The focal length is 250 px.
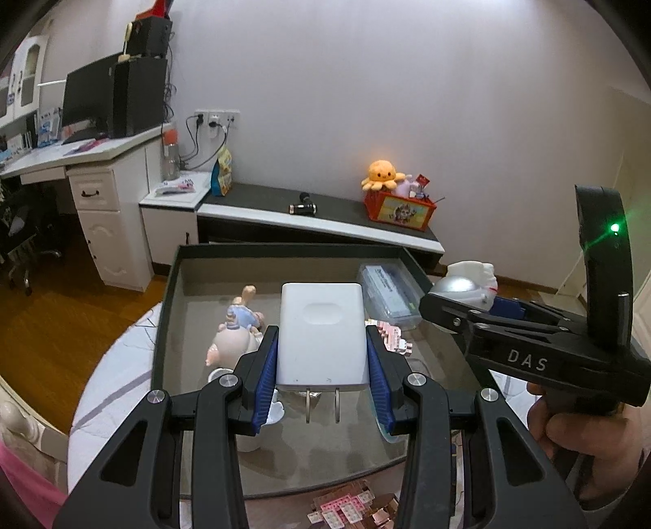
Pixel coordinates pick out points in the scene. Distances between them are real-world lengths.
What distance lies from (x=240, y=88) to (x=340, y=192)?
77.9cm

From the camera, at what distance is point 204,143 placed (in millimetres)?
1094

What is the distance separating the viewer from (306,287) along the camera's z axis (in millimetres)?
120

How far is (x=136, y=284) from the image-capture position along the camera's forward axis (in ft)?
3.333

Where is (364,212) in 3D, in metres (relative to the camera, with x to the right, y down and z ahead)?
(0.230, -0.285, 1.262)

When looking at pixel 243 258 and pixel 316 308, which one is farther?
pixel 243 258

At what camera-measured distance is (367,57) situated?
0.869 m

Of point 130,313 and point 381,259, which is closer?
point 381,259

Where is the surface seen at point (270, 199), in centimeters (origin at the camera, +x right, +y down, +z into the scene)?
(-23.6, -32.9, 116.4)

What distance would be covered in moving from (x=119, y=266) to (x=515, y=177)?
2.393 metres

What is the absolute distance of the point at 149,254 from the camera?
3.517ft

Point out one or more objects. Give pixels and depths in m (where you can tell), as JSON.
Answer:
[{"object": "astronaut", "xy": [467, 285], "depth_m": 0.156}, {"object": "clear plastic box", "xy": [387, 293]}, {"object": "dark tray", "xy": [284, 249], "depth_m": 0.276}, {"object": "white plug-in charger", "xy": [321, 332], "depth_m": 0.106}]

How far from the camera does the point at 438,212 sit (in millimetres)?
1423

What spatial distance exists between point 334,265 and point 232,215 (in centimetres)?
81.1

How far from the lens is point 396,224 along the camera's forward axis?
1.227 metres

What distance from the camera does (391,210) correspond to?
1176mm

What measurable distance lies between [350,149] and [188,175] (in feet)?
2.793

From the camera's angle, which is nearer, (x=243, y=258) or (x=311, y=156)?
(x=243, y=258)
